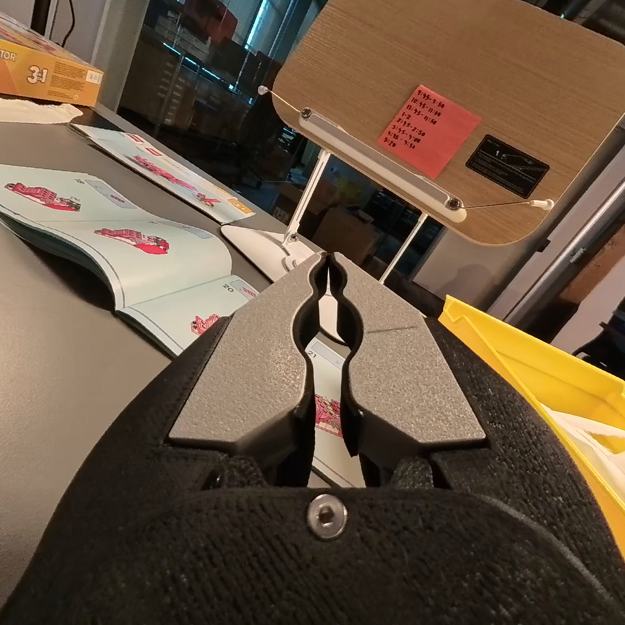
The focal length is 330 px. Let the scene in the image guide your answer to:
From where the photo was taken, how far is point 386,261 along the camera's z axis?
4.021 metres

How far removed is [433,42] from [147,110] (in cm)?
387.8

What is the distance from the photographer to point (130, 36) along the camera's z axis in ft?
9.195

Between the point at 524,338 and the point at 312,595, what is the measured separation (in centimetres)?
29.9

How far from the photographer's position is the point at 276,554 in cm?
5.0

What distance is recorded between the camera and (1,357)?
0.532 ft

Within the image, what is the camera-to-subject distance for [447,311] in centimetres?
26.0

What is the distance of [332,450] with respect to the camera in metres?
0.215

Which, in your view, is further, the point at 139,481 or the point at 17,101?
the point at 17,101

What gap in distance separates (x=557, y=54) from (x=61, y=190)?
19.31 inches

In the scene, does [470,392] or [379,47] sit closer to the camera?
[470,392]

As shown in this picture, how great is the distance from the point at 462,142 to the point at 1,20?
1.991 ft

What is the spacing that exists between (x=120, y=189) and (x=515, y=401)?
41.0 cm

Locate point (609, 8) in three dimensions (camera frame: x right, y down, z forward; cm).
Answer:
(220.8, -225.1, 214.3)

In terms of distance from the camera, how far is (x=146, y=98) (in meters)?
3.229

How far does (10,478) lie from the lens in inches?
5.16

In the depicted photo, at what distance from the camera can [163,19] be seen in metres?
2.994

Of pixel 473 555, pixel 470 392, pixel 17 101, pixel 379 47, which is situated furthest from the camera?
pixel 17 101

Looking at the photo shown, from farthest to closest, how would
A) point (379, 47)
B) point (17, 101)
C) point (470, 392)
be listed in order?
point (17, 101)
point (379, 47)
point (470, 392)

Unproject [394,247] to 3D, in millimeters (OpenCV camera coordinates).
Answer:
(1065, -846, 4083)

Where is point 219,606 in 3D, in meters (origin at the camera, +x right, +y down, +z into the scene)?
(-0.011, 0.036, 0.046)

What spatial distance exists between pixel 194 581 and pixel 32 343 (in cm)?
17.7
